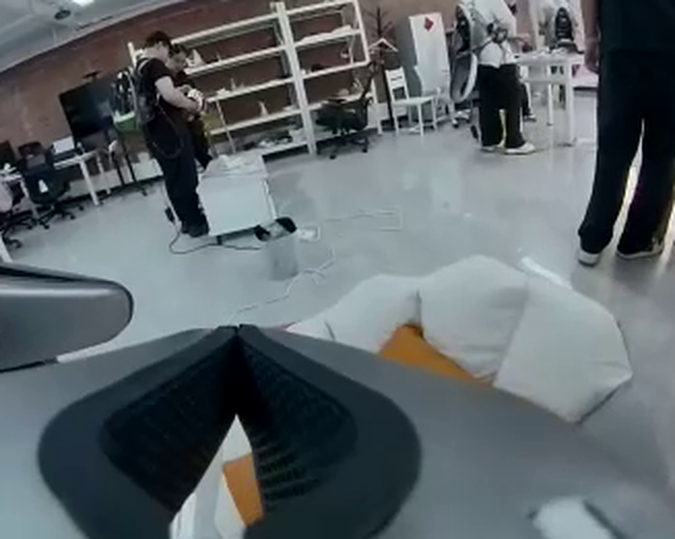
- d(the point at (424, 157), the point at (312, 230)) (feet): 5.3
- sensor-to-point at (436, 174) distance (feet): 8.8
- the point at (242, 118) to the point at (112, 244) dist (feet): 8.2
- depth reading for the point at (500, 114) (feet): 9.0
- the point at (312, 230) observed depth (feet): 7.1
